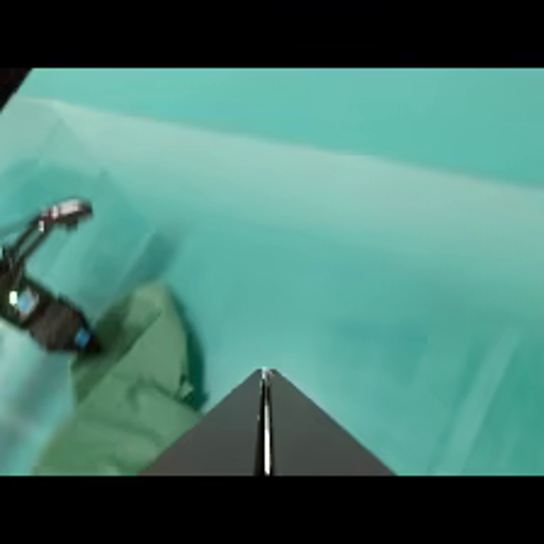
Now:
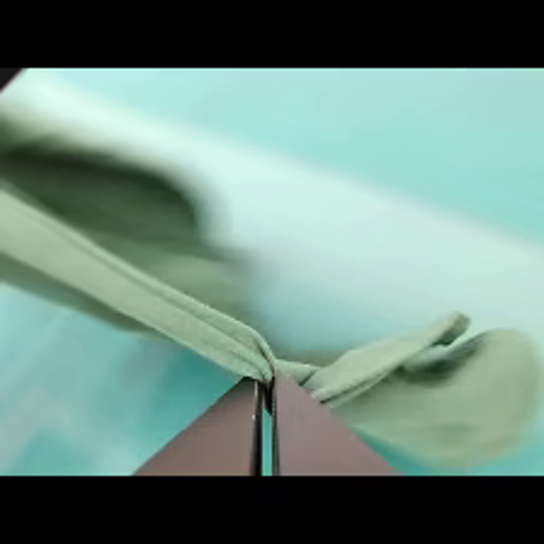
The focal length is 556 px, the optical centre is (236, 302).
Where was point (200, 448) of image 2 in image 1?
on the gripper
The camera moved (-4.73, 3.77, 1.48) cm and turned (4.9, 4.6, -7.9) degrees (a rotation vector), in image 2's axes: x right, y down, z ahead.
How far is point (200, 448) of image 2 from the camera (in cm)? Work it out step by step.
In image 1: it moves with the camera, so can't triangulate
Depth by eye ≈ 11.4 cm
